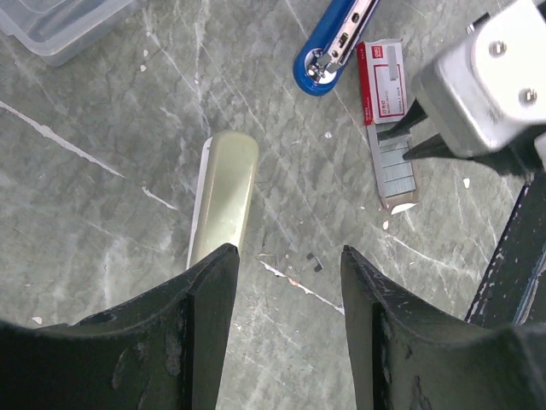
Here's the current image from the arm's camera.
Pick the farther one: the surface at (266,153) or the surface at (58,248).
the surface at (266,153)

